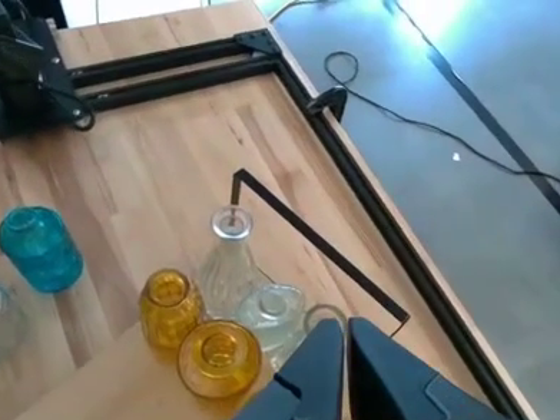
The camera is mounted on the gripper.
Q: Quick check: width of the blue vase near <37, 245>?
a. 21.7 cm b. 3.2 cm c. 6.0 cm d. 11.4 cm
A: c
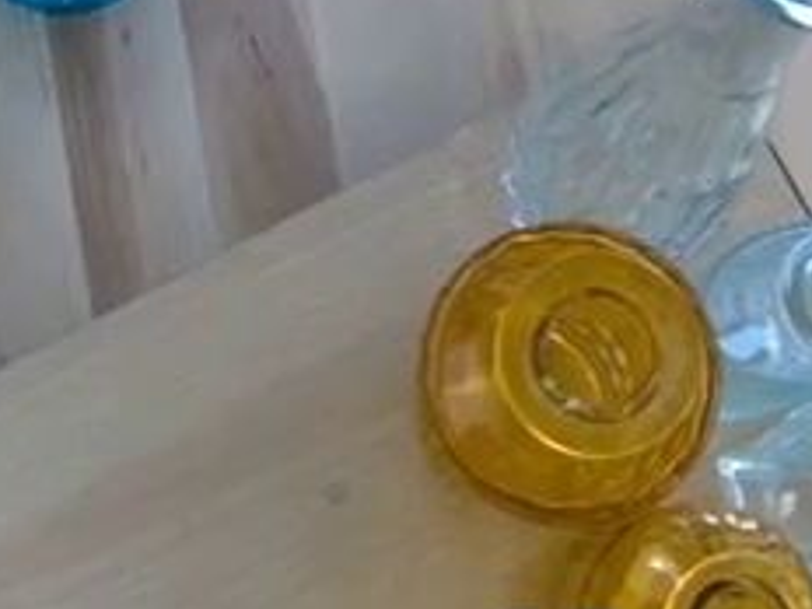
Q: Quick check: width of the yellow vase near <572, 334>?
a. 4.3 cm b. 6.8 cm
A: b
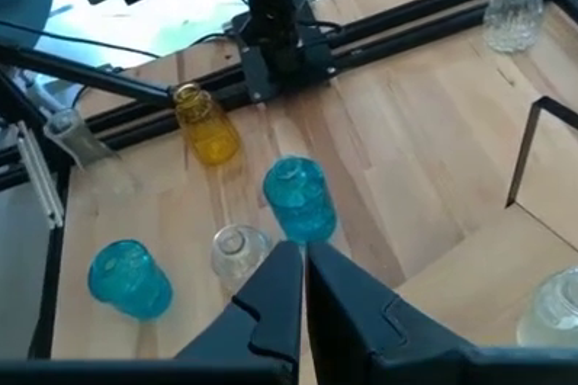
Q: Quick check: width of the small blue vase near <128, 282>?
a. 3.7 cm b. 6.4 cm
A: b
